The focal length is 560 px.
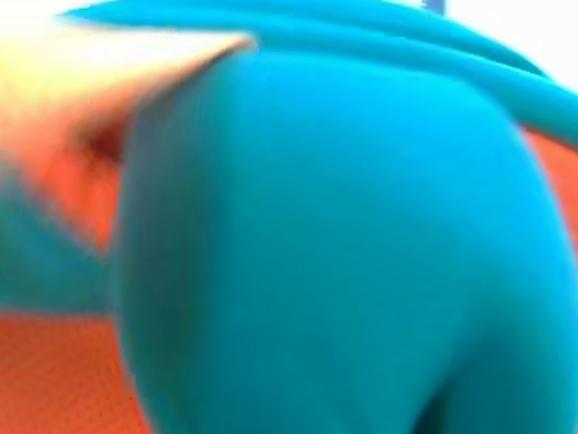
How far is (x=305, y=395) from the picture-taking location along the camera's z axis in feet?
0.236

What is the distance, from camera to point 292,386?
72mm

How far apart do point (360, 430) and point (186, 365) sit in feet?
0.080

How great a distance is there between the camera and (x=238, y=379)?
7.2cm

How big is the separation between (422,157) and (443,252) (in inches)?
0.55

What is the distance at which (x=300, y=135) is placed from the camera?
0.080m

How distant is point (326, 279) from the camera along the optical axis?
73 millimetres

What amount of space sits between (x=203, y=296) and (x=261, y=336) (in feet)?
0.033

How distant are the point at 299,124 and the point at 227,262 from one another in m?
0.022

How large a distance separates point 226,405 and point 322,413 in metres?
0.012

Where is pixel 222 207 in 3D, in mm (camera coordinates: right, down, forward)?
(-9, -1, 76)

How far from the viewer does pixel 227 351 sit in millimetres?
73

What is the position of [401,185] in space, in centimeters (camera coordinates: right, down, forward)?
(1.5, -0.4, 7.8)

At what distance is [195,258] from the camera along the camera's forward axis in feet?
0.257

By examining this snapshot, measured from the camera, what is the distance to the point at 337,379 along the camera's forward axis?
0.072 metres

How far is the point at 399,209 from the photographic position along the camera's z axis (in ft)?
0.250

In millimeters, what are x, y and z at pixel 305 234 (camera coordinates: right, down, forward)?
(2, 2, 74)

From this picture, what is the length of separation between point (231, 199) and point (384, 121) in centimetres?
2.5
